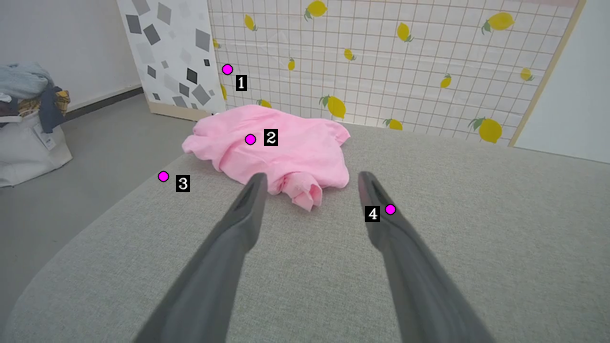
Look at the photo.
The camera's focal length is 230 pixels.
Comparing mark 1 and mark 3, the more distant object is mark 1.
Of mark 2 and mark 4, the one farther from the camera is mark 2.
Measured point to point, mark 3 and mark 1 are 33.5 in apart.
